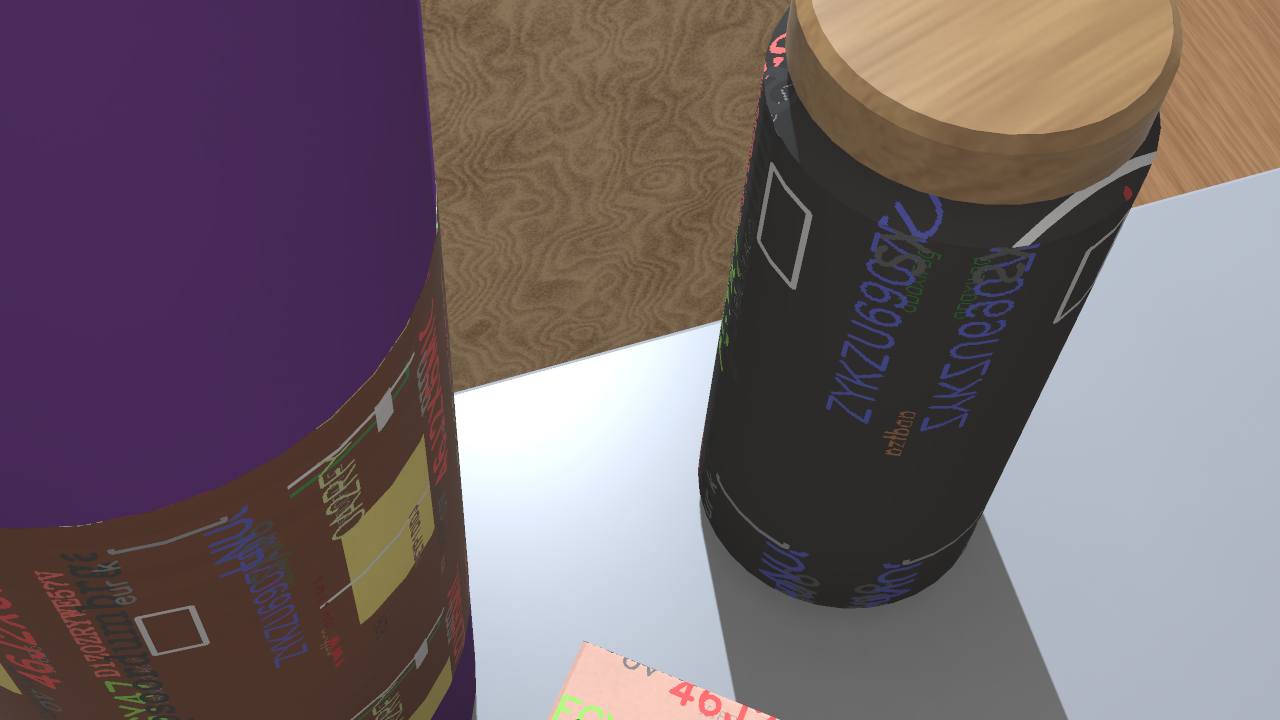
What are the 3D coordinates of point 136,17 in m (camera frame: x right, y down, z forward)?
(-0.040, -0.027, 0.127)

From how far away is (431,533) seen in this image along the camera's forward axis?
0.797 feet

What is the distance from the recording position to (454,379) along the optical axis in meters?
1.036

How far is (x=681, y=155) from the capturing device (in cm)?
92.7

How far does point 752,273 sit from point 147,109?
15.6cm

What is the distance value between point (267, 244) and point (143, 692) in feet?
0.295

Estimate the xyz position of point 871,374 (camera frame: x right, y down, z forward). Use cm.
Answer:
(3.9, 0.2, 27.0)

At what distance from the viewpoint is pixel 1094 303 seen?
15.70 inches

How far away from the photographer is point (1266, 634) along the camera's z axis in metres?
0.352

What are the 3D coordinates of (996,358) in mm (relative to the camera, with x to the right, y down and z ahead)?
(59, 0, 265)

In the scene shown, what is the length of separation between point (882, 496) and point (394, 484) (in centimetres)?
11.6

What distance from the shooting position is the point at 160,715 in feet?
0.748

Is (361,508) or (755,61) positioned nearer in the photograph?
(361,508)

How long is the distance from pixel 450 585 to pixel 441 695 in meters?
0.031

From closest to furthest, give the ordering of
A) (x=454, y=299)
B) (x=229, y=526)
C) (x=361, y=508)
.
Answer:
(x=229, y=526) < (x=361, y=508) < (x=454, y=299)

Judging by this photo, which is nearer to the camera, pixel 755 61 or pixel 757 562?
pixel 757 562

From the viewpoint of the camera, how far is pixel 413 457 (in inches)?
8.67

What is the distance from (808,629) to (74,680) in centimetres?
17.2

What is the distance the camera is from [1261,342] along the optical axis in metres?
0.395

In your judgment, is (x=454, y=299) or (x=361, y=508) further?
(x=454, y=299)

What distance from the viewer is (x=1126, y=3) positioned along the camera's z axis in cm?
23.9

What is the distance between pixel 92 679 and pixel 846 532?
0.151m

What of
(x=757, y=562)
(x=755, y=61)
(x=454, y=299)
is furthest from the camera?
(x=454, y=299)
